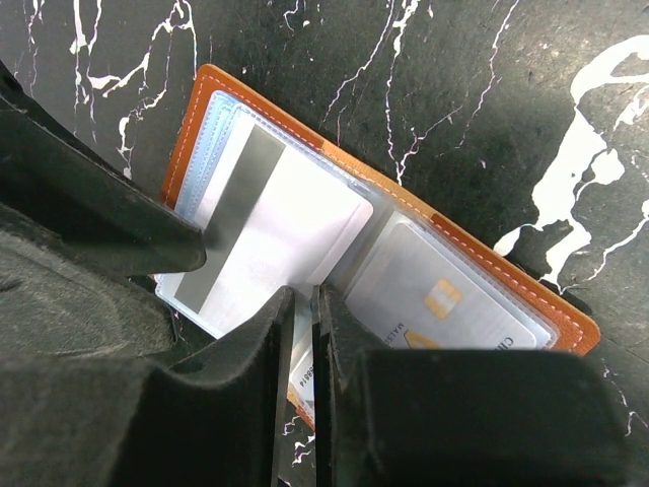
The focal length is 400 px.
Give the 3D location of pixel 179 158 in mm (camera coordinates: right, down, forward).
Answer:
(-59, -36, 162)

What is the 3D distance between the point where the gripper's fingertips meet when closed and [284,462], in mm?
96

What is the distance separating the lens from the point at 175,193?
0.166 metres

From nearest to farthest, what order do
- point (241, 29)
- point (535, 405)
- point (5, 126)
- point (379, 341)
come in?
point (535, 405) → point (379, 341) → point (5, 126) → point (241, 29)

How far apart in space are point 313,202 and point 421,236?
0.036 m

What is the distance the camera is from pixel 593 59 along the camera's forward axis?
0.329ft

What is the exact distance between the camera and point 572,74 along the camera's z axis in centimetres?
10.3

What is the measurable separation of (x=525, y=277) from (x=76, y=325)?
4.68 inches

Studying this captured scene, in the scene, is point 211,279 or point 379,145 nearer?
point 379,145

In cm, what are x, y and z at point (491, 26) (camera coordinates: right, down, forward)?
(4.6, -6.1, 10.8)

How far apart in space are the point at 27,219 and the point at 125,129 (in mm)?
112

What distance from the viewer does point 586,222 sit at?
110 mm

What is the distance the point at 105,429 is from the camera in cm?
3.0

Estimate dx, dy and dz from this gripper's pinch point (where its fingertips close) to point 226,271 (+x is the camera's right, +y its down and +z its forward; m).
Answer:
(-0.030, -0.007, 0.006)

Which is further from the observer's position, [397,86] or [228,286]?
[228,286]

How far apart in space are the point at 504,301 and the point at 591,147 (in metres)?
0.047

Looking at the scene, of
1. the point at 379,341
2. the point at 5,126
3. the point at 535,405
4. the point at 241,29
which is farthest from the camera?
the point at 241,29

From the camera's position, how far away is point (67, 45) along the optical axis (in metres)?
0.187

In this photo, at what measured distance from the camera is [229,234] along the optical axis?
0.150 metres

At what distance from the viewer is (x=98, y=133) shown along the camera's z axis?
0.629 ft

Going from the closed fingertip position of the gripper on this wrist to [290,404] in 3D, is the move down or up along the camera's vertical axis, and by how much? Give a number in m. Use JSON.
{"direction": "down", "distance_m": 0.053}

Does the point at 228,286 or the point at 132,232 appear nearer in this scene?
the point at 132,232

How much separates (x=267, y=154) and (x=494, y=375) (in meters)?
0.114

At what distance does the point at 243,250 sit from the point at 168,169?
0.171ft

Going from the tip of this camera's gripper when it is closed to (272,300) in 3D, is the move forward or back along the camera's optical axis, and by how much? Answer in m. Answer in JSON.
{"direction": "back", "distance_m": 0.026}

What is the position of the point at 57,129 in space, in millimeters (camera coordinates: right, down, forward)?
(-85, -37, 125)

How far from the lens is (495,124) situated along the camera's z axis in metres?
0.114
